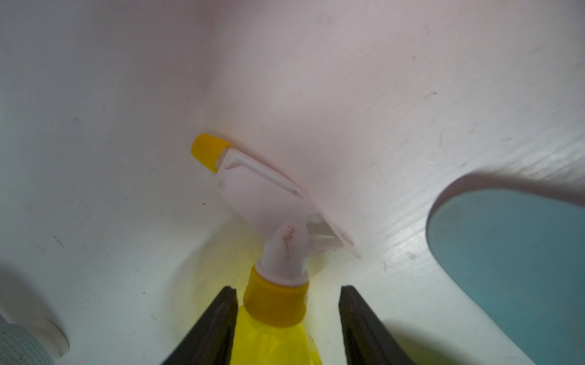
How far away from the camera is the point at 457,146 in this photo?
82mm

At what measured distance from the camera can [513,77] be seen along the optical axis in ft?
0.234

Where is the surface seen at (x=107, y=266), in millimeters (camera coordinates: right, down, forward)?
(-154, 70, 174)

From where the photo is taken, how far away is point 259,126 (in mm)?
103

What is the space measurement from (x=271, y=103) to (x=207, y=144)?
0.041 m

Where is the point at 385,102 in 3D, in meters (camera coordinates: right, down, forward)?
(0.040, -0.029, 0.084)

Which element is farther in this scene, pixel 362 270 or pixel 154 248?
pixel 154 248

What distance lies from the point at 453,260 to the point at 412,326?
47 mm

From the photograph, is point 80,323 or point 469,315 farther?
point 80,323

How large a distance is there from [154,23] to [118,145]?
7.5 centimetres

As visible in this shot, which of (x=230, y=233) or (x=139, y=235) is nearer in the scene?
(x=230, y=233)

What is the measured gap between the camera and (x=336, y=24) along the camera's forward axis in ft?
0.268

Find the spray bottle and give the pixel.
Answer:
(274,303)

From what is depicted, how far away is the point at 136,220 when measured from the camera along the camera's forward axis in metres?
0.147

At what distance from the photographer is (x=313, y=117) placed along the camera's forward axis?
0.310ft

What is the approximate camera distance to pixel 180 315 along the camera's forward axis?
0.539 feet

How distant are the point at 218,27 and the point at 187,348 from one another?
11.9 centimetres

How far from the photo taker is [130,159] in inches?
5.25
